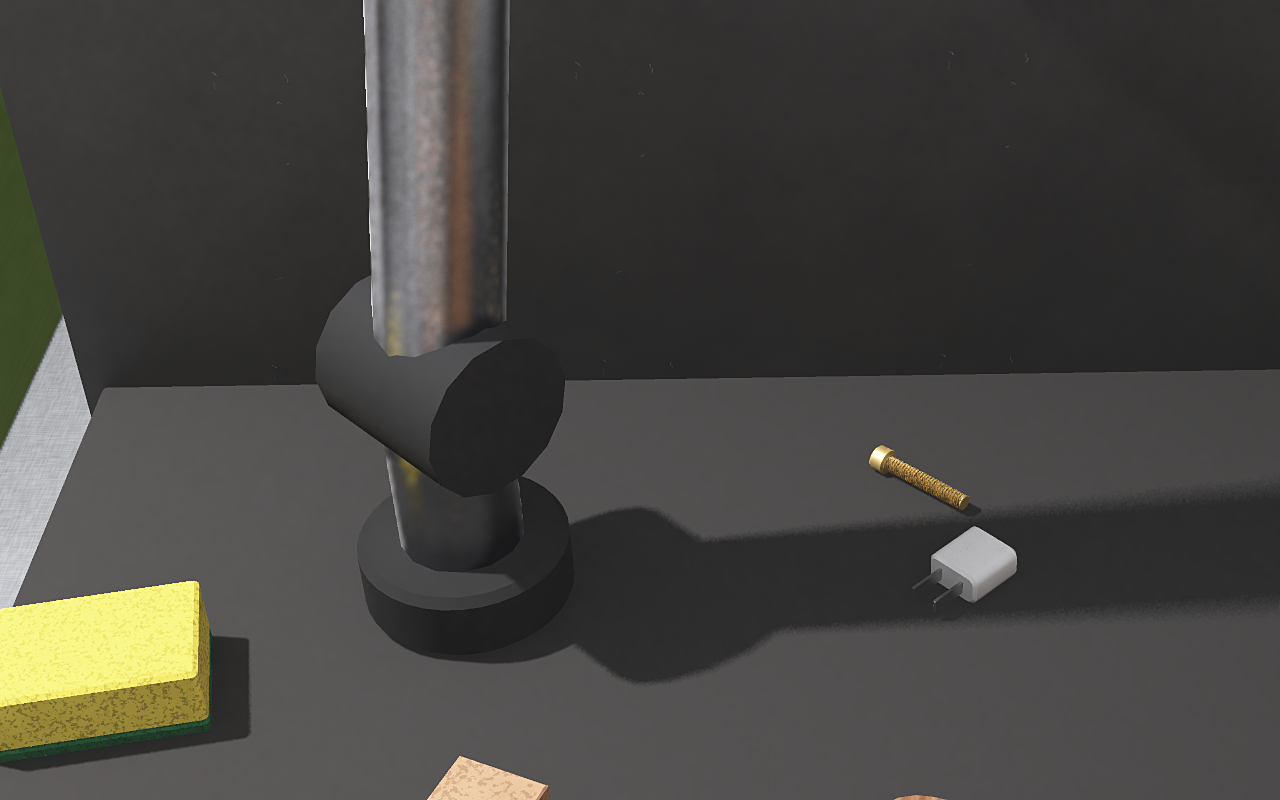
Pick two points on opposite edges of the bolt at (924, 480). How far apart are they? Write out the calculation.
Physical size: about 5.5 cm
Edge pixels: (871, 454), (968, 502)
Size in the image = sqrt((968 - 871)^2 + (502 - 454)^2) = 108 px
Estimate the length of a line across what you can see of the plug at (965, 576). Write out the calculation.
Physical size: about 2.9 cm
Edge pixels: (944, 547), (980, 597)
Size in the image = sqrt((980 - 944)^2 + (597 - 547)^2) = 62 px
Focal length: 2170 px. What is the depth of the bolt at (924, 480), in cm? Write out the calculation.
Depth = focal length * physical size / size in the image = 2170 * 5.5 / 108 = 110.5 cm
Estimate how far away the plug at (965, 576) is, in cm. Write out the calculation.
Depth = focal length * physical size / size in the image = 2170 * 2.9 / 62 = 101.5 cm
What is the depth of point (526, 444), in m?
0.94
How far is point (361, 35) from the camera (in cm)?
102.2
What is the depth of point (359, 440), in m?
1.11
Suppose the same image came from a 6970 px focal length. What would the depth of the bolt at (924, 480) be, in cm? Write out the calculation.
Depth = focal length * physical size / size in the image = 6970 * 5.5 / 108 = 355.0 cm
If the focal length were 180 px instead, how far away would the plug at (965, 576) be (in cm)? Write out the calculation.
Depth = focal length * physical size / size in the image = 180 * 2.9 / 62 = 8.4 cm
